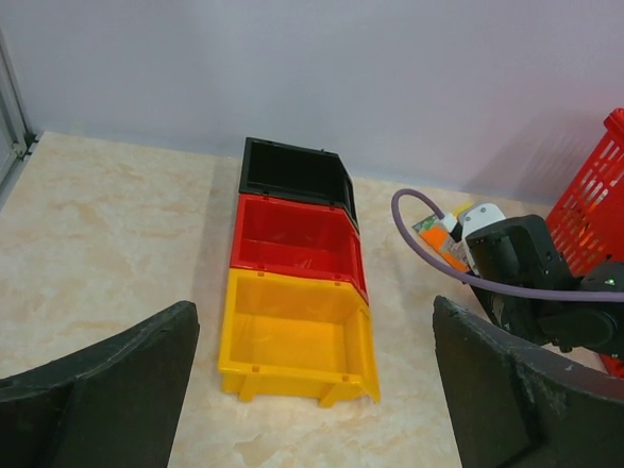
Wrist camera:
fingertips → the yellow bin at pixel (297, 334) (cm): 36.8
